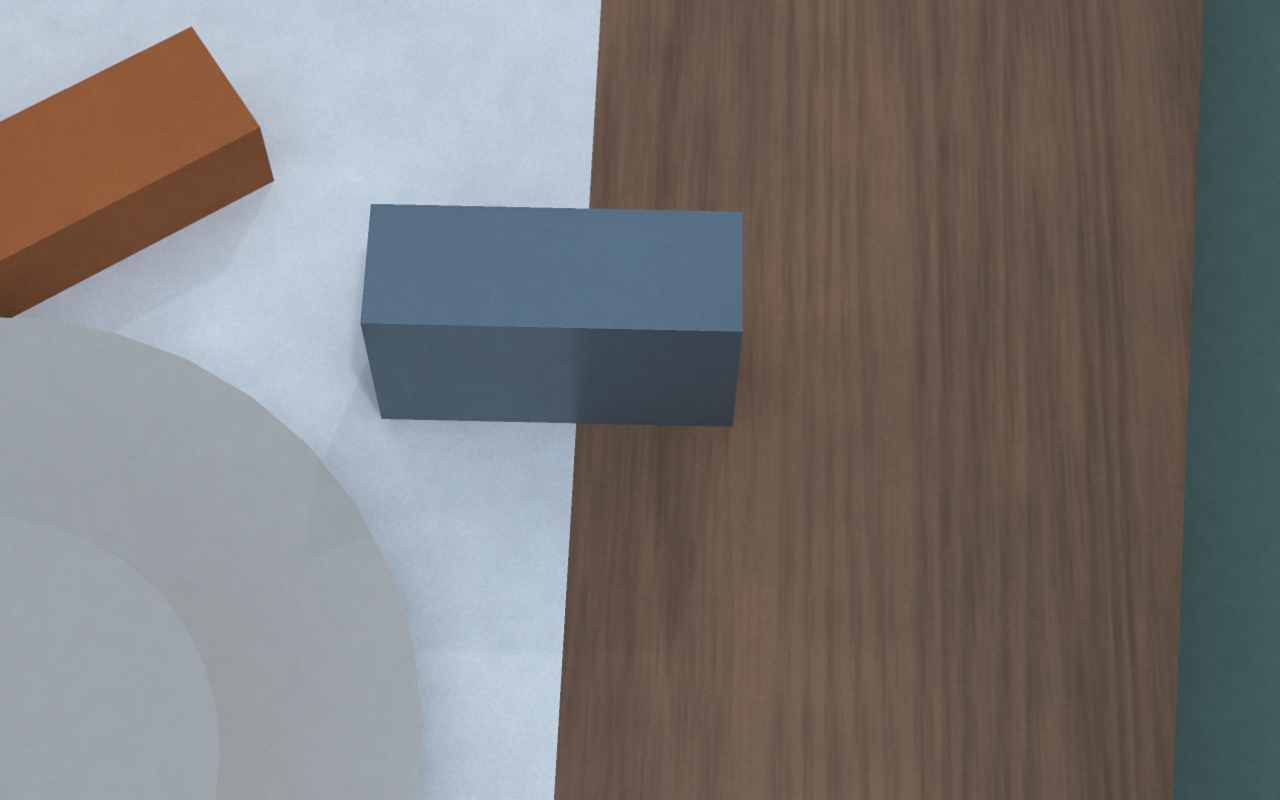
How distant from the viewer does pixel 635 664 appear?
520 millimetres

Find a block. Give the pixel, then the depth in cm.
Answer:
[554,314], 50.5 cm

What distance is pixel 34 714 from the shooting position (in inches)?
20.08

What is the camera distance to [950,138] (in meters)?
0.59

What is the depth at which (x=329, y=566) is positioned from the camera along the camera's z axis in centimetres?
51.5

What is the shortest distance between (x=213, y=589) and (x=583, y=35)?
18.5 centimetres

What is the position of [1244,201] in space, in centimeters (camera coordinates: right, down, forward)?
(14.1, -4.6, 51.6)

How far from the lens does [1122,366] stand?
1.827 ft

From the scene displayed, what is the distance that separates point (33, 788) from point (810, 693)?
17.9 cm

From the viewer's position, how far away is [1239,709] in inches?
17.83

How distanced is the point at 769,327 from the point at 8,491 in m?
0.19

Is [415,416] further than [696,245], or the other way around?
[415,416]

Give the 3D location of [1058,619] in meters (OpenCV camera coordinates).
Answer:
(0.100, 0.052, 0.526)

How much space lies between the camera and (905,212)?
1.891 ft

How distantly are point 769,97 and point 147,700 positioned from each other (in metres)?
0.23

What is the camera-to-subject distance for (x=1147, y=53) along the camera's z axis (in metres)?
0.60
